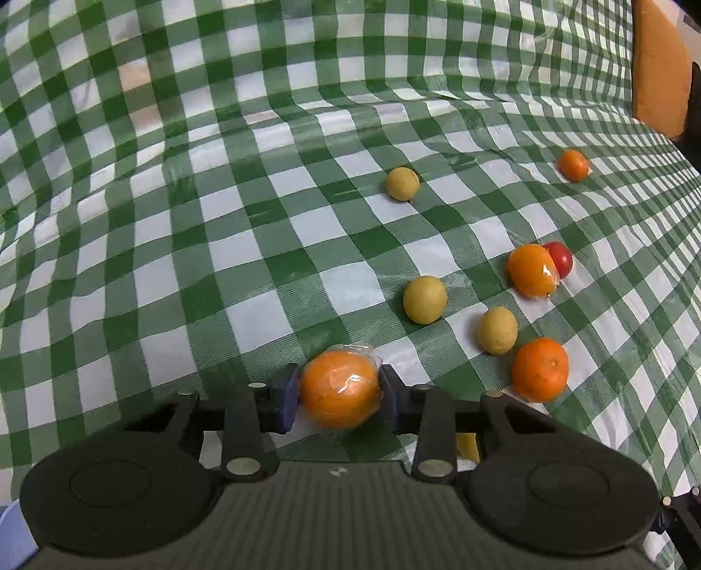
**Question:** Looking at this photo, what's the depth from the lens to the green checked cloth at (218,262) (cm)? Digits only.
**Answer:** 20.6

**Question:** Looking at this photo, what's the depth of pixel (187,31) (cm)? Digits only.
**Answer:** 22.1

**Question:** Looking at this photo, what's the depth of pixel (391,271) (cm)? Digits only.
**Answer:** 20.8

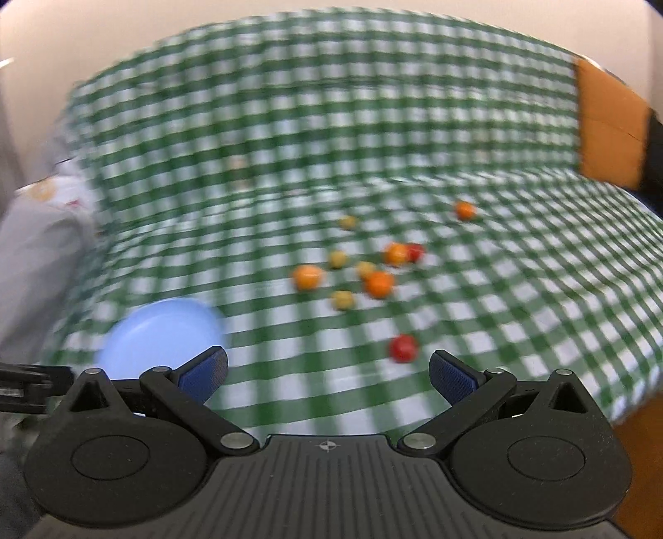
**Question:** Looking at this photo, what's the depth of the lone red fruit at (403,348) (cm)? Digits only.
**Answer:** 33.5

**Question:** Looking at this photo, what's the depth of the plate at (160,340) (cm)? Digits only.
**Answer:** 37.6

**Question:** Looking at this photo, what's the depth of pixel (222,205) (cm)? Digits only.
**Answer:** 64.8

